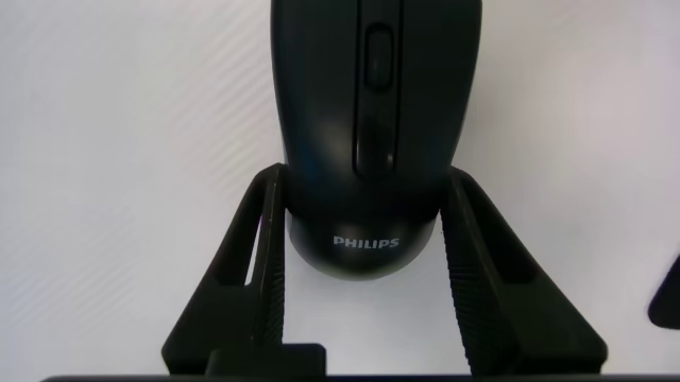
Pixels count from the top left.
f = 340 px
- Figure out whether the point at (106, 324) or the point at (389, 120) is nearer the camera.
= point at (389, 120)
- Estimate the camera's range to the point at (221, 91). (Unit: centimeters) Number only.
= 15.3
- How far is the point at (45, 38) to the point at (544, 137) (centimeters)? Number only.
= 22.7
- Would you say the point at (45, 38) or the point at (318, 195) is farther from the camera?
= point at (45, 38)
